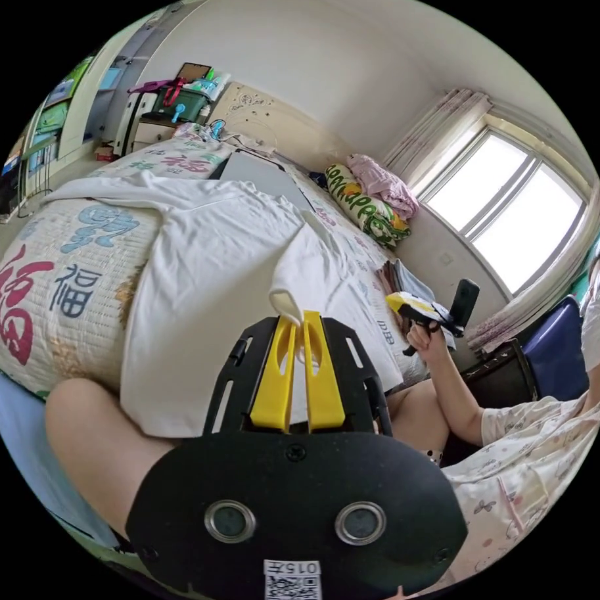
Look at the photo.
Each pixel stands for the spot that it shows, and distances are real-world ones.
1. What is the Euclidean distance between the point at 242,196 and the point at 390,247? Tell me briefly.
About 1.90 m apart.
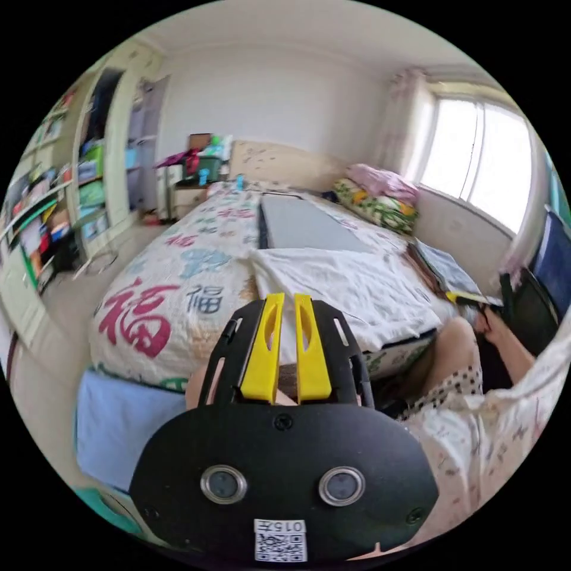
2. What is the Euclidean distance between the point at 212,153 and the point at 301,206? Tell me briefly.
About 1.80 m apart.
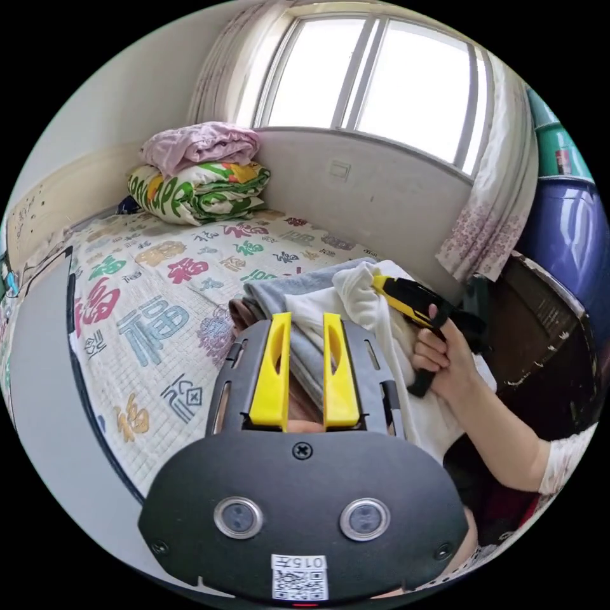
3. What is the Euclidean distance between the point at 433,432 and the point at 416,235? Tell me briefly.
About 1.03 m apart.
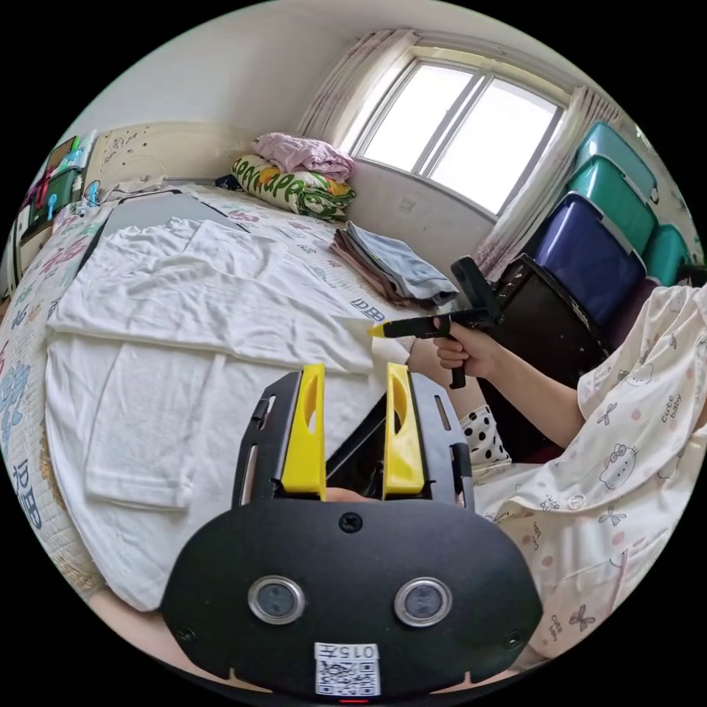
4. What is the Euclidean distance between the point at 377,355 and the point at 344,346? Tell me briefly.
About 0.08 m apart.
